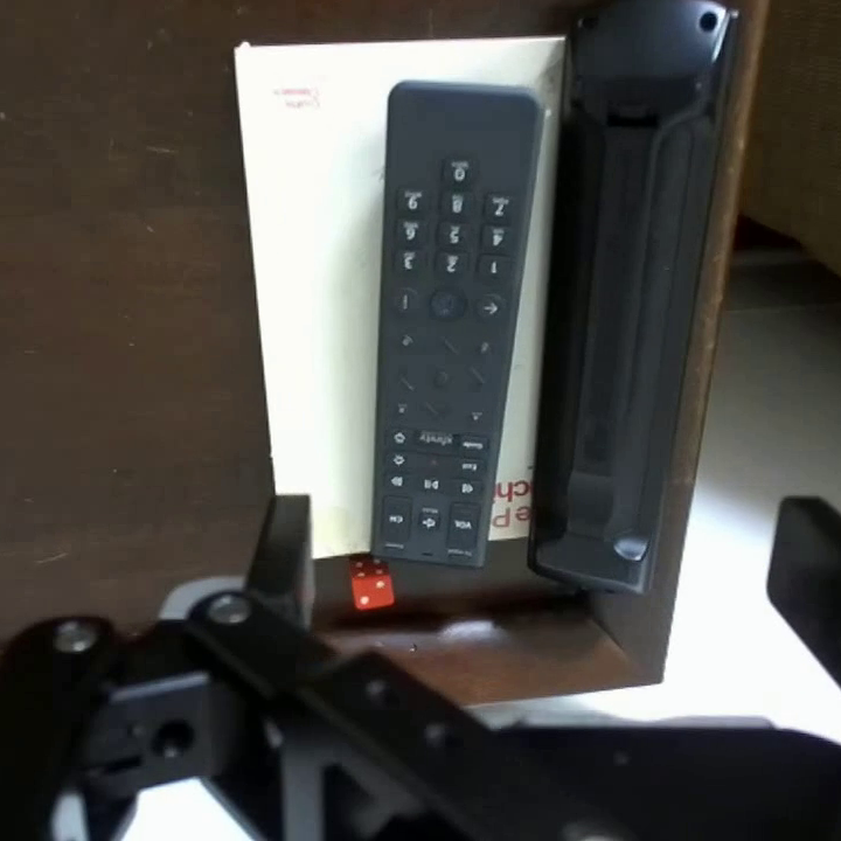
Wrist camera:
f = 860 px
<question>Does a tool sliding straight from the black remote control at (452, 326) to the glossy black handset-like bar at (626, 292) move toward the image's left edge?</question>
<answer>No.</answer>
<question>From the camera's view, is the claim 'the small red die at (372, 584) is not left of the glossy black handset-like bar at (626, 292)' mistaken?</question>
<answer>Yes.</answer>
